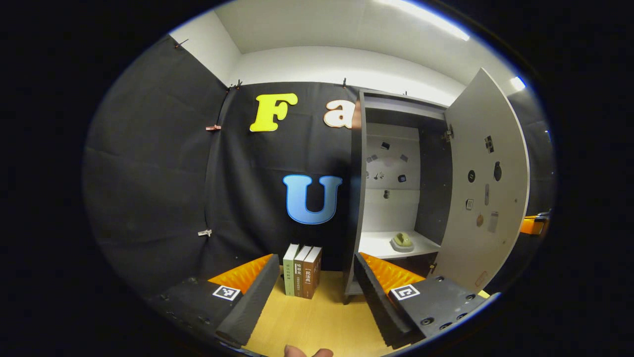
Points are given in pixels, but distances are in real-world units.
Prompt: Tell me the distance between the spot at x=206, y=200 and the spot at x=261, y=172. Roughly is fine. Tell me briefly.
Response: Around 39 centimetres, point to point.

Prompt: Say the depth of the spot at x=421, y=222. Roughly is fine. Answer in a sentence.
Response: I'd say 65 centimetres.

Prompt: Depth of the spot at x=420, y=184 from the viewer? Roughly is fine. Tell me briefly.
Response: Around 72 centimetres.

